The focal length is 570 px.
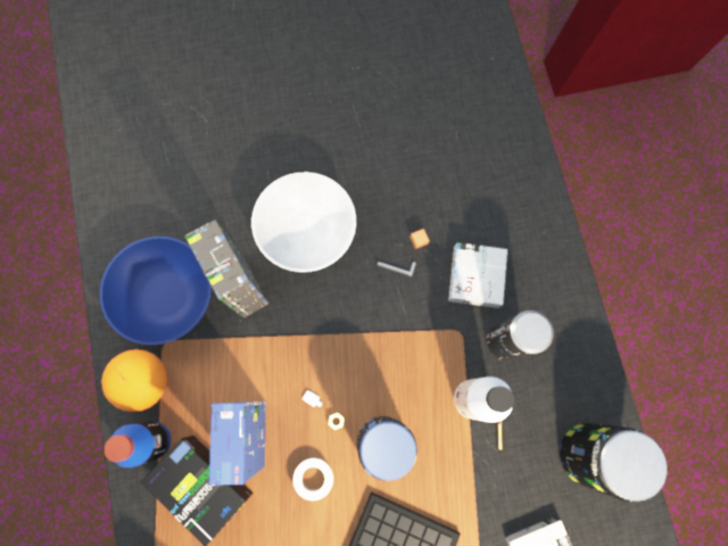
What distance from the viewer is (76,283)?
145.4cm

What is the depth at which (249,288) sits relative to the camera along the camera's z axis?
2.302 feet

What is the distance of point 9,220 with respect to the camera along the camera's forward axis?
58.48 inches

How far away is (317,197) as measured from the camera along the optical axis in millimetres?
854

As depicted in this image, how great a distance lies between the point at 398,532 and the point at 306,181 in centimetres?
50.1

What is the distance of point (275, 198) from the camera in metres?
0.840

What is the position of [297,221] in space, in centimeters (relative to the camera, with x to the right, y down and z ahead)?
(-10.0, -7.8, 85.9)

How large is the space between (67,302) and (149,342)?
31.84 inches

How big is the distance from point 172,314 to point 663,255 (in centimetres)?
127.0

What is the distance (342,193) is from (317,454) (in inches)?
14.44

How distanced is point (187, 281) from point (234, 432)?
0.929 feet

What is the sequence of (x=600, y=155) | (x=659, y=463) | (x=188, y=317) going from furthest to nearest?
(x=600, y=155)
(x=188, y=317)
(x=659, y=463)

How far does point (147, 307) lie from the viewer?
826 mm

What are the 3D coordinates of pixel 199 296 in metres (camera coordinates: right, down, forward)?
(-0.236, 0.033, 0.821)

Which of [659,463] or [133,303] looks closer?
[659,463]

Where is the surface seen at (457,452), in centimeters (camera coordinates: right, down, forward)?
(13.0, 24.9, 79.5)

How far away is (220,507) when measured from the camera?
714mm

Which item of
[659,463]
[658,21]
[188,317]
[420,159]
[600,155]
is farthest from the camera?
[600,155]

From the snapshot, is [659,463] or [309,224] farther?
[309,224]

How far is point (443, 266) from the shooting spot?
0.854m

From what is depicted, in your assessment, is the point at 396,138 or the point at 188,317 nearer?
the point at 188,317

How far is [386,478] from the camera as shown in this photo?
0.671 meters

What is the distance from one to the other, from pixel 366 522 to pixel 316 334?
261 millimetres
